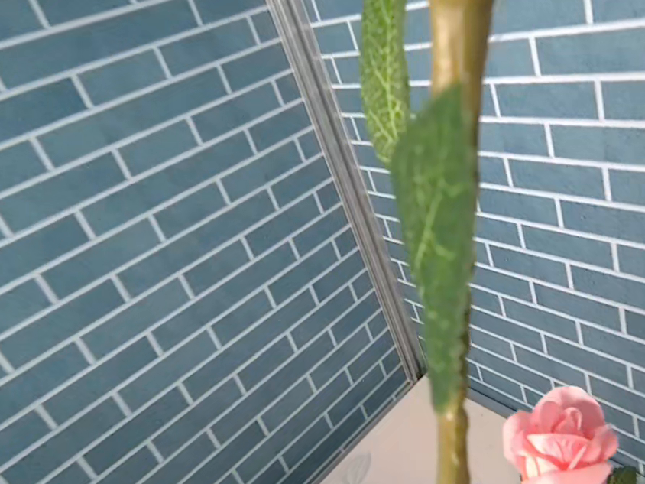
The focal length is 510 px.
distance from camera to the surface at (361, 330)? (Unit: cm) About 91.9 cm
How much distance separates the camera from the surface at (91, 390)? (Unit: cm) About 70.5 cm
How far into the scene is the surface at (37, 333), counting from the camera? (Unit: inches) About 26.2 in
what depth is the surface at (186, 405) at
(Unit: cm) About 77.3 cm
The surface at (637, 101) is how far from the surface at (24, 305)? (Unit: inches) About 25.9 in
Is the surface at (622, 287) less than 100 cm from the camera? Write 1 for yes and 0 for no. 1
